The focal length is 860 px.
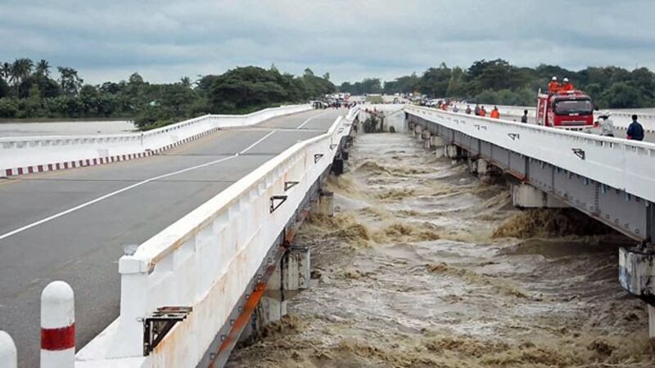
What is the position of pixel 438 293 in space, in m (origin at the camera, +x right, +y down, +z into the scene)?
(2.33, 2.29, 18.02)

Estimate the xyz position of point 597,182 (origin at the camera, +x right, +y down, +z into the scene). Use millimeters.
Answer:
(5284, -24, 16812)

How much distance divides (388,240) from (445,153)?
93.7ft

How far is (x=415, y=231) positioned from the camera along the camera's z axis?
25.9 m

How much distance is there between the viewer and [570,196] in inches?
764

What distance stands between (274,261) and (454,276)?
311 inches

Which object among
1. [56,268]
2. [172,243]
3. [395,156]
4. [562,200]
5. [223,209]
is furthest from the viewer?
[395,156]

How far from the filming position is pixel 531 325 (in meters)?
15.4

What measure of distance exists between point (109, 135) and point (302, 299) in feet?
62.8

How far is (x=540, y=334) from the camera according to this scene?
48.3 feet

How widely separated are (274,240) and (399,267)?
28.7 ft

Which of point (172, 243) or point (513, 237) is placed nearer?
point (172, 243)

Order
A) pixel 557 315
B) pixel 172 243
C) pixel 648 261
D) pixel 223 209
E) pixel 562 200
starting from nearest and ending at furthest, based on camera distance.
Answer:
pixel 172 243
pixel 223 209
pixel 648 261
pixel 557 315
pixel 562 200

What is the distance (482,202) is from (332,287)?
15.2 metres

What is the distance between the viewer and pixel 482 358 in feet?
44.2

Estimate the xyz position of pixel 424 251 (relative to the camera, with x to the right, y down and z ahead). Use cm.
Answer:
(259, 181, 2295)

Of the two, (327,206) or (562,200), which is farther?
(327,206)

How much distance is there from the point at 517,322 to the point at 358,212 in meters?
15.0

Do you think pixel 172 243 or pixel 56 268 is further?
pixel 56 268

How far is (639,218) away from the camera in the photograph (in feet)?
46.8

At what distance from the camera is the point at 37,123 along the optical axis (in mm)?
77688

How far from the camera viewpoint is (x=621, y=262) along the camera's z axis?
550 inches

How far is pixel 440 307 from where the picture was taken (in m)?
16.8
